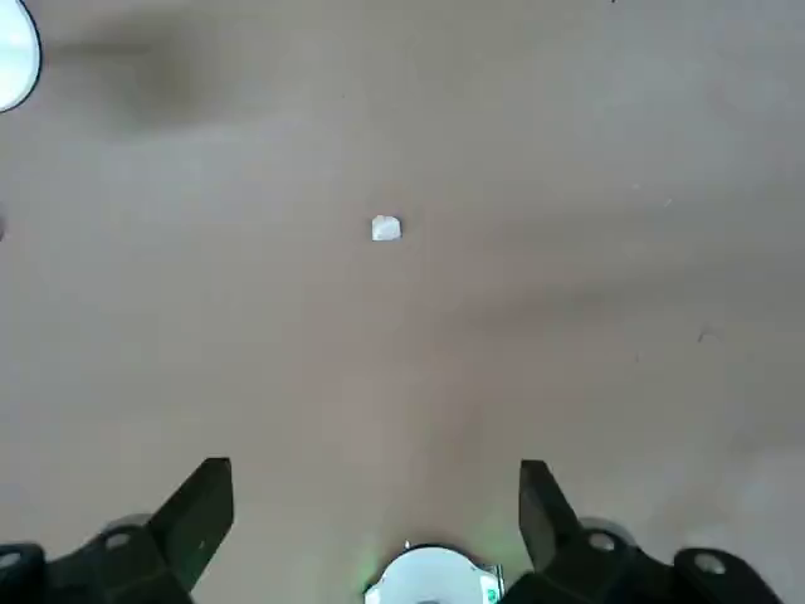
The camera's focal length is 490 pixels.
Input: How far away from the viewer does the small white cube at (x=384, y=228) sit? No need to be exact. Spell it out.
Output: Twenty-two inches
